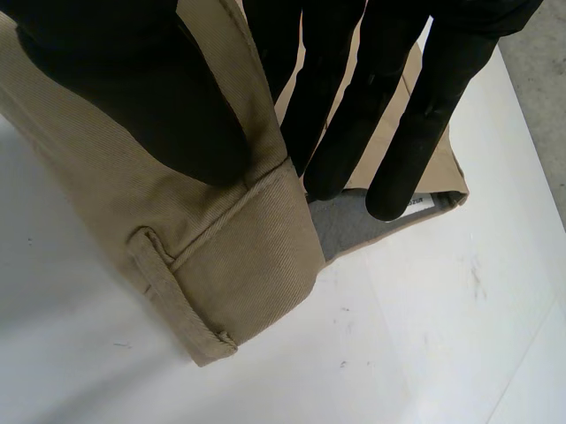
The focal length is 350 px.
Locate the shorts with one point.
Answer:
(222, 256)

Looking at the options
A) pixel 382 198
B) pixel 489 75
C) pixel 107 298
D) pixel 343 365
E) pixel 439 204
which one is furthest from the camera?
pixel 489 75

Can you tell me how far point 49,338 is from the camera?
136 mm

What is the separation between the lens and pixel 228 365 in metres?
0.177

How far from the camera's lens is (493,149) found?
47.0 cm

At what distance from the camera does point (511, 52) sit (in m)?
0.601

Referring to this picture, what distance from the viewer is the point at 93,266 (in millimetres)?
150

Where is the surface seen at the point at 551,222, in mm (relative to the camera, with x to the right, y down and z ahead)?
(446, 21, 567)

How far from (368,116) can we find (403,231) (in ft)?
0.613

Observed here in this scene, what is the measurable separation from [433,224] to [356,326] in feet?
0.473

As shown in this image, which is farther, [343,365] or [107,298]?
[343,365]

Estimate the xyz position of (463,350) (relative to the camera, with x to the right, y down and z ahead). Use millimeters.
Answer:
(166, 127, 311)

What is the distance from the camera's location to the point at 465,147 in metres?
0.410

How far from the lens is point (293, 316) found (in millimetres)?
207

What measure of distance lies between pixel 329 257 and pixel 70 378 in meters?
0.154

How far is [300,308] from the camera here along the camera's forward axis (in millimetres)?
211

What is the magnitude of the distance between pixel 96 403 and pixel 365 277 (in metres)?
0.180

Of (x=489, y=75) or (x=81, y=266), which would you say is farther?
(x=489, y=75)
